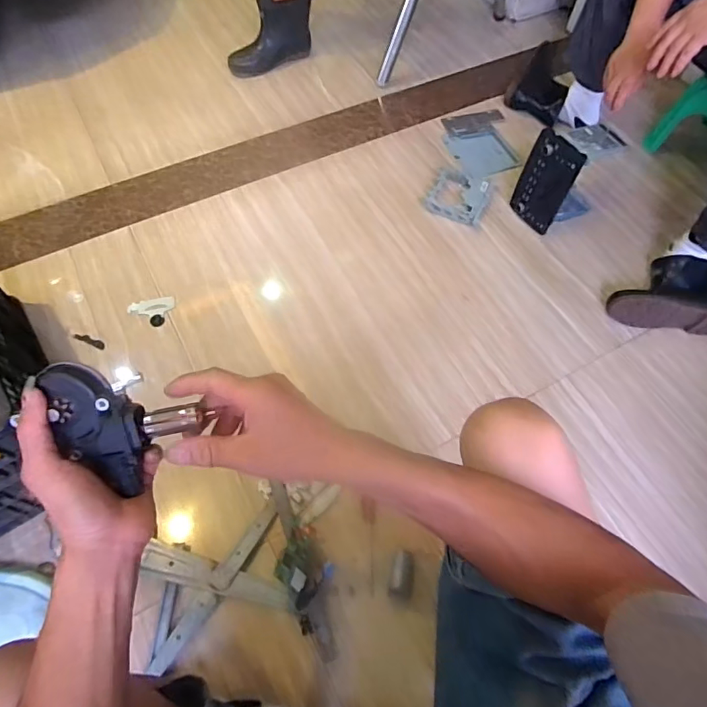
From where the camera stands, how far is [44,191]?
115.6 cm

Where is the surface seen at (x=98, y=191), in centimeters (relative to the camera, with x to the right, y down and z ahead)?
(-59.6, -37.9, 115.0)

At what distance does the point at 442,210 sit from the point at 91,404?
35.92 inches

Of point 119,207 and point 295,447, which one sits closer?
point 295,447

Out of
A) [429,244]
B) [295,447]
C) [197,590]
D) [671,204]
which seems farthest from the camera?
[671,204]

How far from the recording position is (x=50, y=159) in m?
1.211

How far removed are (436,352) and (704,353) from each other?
1.741ft

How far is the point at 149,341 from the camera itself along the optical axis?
3.179 feet

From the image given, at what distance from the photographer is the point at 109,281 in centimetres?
103.0

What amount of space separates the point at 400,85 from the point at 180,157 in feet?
2.027

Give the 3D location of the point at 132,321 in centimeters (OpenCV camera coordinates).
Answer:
(-44.4, -6.4, 99.0)

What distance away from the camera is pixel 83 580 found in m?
0.339

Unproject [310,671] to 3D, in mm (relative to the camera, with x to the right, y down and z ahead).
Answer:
(-64, 470, 726)

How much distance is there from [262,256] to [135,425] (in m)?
0.746

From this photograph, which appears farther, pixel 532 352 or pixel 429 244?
pixel 429 244

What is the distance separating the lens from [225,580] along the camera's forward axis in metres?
0.756

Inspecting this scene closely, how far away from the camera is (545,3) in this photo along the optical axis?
1433 mm

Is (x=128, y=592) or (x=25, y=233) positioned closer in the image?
(x=128, y=592)

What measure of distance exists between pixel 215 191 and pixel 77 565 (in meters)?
0.986

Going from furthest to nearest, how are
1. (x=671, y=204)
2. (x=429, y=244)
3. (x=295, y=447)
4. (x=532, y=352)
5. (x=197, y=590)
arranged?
1. (x=671, y=204)
2. (x=429, y=244)
3. (x=532, y=352)
4. (x=197, y=590)
5. (x=295, y=447)

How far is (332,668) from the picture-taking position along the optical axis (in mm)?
716

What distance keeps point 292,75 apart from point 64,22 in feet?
2.431

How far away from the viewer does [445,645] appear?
0.502 m
